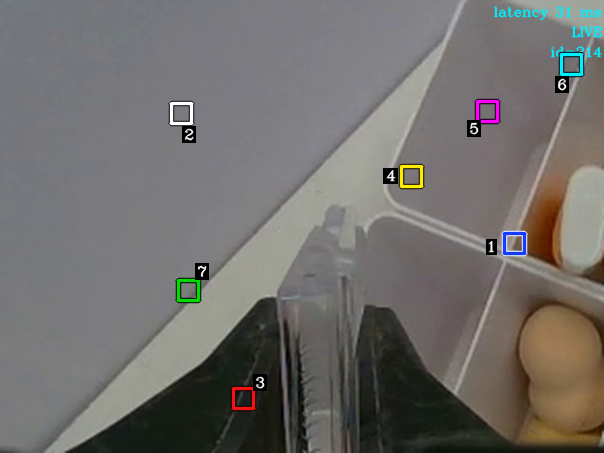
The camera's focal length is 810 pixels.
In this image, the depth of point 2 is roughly 39.3 cm.
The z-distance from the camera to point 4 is 31.1 cm.
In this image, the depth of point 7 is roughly 48.8 cm.
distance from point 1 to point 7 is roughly 24.5 cm
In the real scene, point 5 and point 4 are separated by 6.3 cm, point to point.
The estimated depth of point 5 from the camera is 35.0 cm.
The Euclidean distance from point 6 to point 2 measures 18.2 cm.
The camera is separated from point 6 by 33.1 cm.
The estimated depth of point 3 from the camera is 9.8 cm.
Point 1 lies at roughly 29.4 cm from the camera.
